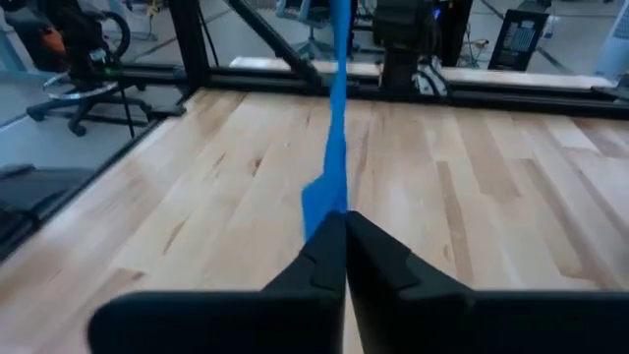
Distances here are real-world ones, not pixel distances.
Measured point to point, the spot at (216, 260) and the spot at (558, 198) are 14.5 inches apart.
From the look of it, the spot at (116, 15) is 110.7 inches from the camera.
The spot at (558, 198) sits 13.8 inches from the camera.
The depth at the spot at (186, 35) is 21.5 inches.
